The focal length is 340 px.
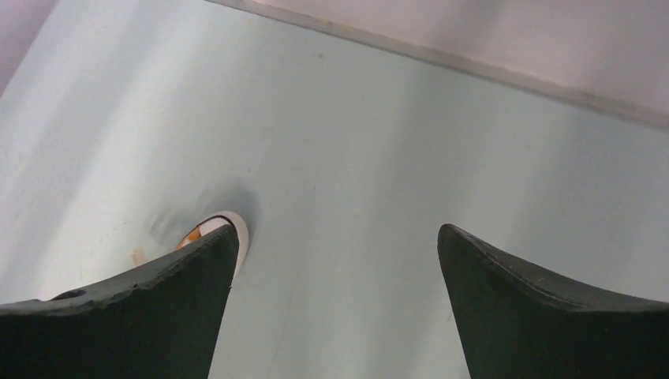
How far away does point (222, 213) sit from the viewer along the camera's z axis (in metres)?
0.494

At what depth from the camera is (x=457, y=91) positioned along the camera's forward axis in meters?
0.488

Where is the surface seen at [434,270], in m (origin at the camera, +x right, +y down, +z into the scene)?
(0.125, 0.104, 0.440)

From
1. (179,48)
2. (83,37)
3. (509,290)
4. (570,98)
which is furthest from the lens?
(83,37)

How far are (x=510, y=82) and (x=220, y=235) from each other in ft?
1.600

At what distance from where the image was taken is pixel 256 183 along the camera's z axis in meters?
0.506

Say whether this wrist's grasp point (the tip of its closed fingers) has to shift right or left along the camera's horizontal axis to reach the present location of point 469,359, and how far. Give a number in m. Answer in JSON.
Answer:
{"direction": "right", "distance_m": 0.046}

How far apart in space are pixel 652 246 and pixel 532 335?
1.567ft

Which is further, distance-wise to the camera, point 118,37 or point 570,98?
point 118,37

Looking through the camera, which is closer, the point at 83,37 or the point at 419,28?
the point at 419,28

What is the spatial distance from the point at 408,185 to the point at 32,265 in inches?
23.91

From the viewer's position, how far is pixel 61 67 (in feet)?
2.038

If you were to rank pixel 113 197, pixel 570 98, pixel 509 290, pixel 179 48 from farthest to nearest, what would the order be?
pixel 179 48, pixel 113 197, pixel 570 98, pixel 509 290

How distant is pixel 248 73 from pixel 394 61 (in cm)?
23.3

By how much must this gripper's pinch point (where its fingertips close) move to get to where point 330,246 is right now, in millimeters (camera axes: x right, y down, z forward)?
(-8, 60, 319)

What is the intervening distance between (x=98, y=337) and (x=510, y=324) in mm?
92

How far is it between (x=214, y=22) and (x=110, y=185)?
12.83 inches

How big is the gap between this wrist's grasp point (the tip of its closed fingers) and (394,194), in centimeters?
33.0

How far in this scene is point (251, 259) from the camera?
48.3 cm

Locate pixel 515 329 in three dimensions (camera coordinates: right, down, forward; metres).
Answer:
(0.044, 0.035, 0.083)

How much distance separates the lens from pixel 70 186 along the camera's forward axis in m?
0.562

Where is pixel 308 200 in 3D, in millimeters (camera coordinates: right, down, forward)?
(-41, 14, 488)

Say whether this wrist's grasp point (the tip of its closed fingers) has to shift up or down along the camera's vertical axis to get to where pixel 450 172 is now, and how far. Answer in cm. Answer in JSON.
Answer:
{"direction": "up", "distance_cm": 4.2}

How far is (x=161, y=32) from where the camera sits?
0.600 m

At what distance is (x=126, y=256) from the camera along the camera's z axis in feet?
1.698

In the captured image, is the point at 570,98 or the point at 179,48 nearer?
the point at 570,98

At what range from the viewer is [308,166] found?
498 mm
